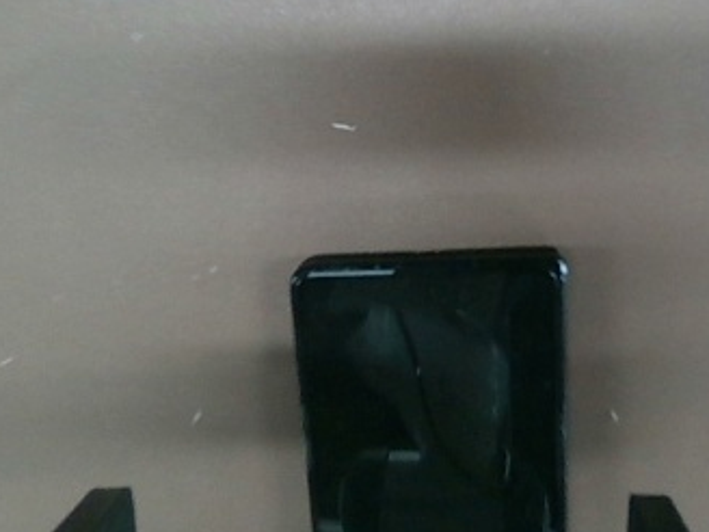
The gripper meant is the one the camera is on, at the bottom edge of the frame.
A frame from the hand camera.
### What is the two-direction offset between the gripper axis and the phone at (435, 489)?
0.4 inches to the right; 0.8 inches down

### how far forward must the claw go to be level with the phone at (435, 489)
2.2 inches

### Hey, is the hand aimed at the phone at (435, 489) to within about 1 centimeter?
no

